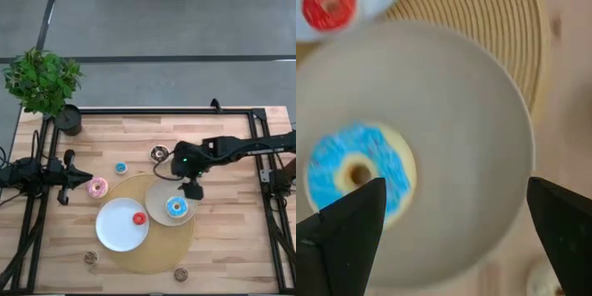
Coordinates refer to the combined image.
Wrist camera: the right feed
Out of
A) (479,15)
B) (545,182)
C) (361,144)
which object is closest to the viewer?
(545,182)

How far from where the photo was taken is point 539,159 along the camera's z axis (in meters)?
0.220

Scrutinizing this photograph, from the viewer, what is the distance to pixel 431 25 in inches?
7.91

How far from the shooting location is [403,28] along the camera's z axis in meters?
0.205

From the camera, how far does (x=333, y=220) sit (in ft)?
0.222

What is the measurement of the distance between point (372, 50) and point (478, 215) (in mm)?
155

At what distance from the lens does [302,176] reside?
8.20 inches

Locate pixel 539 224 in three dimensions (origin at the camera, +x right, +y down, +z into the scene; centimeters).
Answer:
(3.5, 2.8, 9.8)

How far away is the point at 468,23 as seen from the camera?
0.232 metres

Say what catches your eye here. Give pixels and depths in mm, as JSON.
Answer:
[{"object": "blue-sprinkled donut", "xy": [358, 174], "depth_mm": 201}]

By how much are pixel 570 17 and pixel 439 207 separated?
196 mm

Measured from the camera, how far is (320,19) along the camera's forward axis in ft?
0.711

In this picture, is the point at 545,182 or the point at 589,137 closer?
the point at 545,182

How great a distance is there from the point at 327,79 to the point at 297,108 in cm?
3.3

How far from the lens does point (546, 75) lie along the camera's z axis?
0.226m

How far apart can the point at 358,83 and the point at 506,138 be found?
12.8 cm

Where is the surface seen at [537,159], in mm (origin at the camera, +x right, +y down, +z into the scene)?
(76, 10, 220)

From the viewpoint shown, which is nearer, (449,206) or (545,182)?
(545,182)
